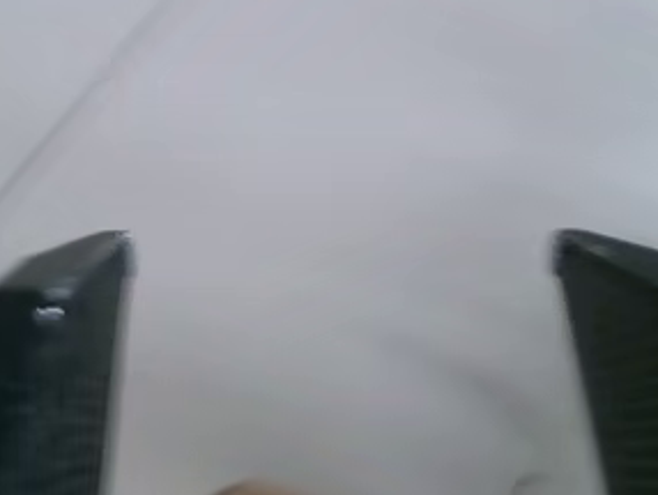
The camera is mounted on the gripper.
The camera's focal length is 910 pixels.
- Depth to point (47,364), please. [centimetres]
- 6.8 cm
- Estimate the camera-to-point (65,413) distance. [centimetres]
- 7.2 cm
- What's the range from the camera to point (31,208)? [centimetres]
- 33.5 cm
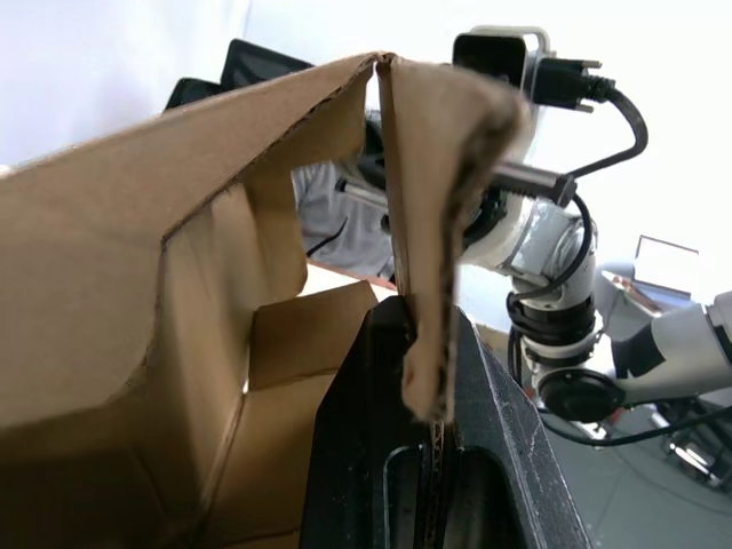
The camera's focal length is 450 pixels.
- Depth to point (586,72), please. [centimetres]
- 18.5 cm
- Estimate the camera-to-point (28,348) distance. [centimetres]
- 7.7 cm
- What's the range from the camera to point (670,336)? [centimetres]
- 33.8 cm
